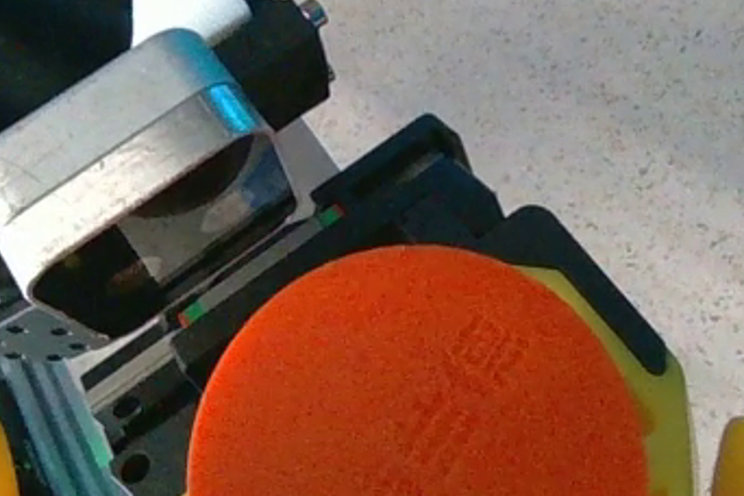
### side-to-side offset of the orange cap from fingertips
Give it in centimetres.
right: 0.5 cm

